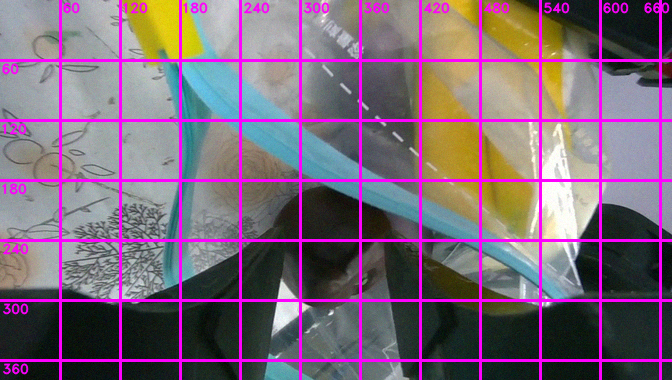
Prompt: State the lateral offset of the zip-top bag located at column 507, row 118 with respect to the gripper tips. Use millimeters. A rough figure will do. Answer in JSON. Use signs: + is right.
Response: {"right_mm": 76}

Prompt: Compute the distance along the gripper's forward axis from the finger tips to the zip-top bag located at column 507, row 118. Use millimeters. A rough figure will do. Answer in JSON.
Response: {"estimate_mm": 38}

